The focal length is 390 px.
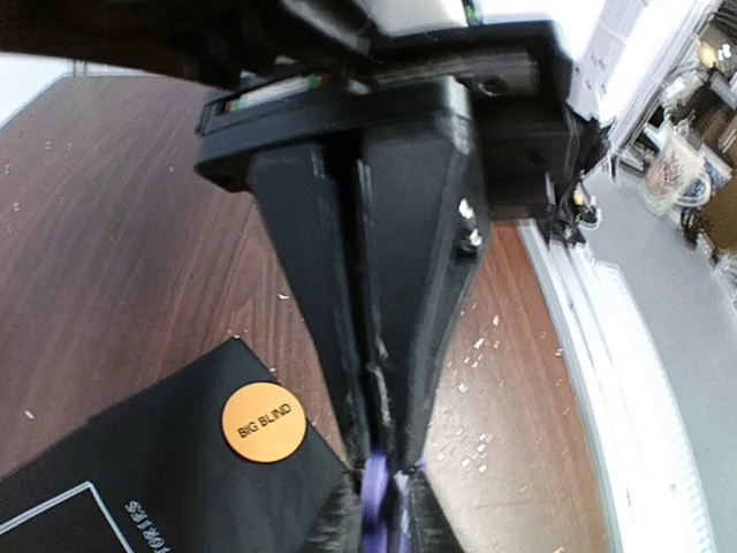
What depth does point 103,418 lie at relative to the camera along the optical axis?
7.16 inches

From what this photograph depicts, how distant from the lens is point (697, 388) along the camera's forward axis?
0.349m

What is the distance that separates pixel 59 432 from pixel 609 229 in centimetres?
66.2

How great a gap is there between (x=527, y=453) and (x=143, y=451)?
0.257 meters

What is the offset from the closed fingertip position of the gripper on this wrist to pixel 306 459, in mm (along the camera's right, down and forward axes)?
(-43, 49, 116)

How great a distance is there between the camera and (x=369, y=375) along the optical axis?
86 mm

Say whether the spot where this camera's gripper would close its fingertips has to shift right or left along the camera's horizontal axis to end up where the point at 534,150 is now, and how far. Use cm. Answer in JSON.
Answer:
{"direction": "right", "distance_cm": 4.1}

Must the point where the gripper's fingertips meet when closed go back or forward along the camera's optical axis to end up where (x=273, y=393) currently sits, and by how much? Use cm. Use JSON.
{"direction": "forward", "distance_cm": 12.9}

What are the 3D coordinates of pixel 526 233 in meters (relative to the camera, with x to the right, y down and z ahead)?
(0.172, -0.063, 0.427)

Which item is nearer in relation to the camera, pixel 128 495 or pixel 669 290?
pixel 128 495

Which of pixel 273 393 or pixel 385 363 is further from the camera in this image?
pixel 273 393

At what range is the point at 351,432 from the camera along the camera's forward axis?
0.088 meters

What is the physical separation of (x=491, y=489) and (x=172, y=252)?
0.968 ft

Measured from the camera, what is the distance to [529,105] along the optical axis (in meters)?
0.086

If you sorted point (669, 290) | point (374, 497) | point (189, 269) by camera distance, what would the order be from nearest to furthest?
point (374, 497) < point (189, 269) < point (669, 290)

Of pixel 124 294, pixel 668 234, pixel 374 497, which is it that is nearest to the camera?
pixel 374 497

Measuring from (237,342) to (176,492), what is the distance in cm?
10.4

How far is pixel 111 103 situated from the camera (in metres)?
0.389

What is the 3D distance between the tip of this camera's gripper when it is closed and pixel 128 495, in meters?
0.167

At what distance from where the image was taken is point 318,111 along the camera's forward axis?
3.21 inches

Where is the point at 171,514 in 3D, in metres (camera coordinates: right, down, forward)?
(-0.113, 0.123, 0.165)

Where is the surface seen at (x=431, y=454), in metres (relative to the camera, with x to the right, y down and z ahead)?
(0.034, 0.110, 0.237)

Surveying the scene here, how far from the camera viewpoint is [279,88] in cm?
8.8

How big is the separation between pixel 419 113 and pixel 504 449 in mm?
248

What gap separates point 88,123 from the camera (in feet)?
1.156

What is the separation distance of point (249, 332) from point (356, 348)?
0.629 feet
